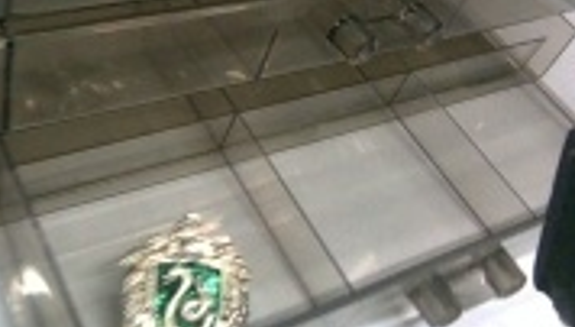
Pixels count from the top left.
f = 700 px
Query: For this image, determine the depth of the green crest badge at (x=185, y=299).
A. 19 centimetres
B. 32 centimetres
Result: A.
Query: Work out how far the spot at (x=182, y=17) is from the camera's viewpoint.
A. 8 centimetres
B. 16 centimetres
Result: B.
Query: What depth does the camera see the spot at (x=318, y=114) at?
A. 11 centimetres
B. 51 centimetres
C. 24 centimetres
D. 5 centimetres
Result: C.
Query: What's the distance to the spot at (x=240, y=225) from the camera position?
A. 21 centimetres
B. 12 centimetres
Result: A.
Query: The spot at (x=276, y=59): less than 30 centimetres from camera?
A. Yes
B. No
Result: A.
